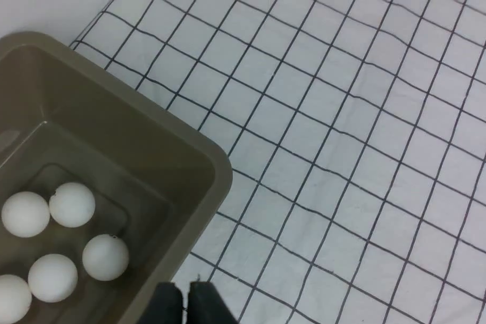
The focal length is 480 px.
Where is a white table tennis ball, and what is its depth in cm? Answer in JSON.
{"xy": [53, 272], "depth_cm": 38.6}
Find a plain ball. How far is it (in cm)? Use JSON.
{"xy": [25, 214], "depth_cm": 40.0}
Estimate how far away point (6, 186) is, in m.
0.445
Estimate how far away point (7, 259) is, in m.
0.422
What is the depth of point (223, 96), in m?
0.503
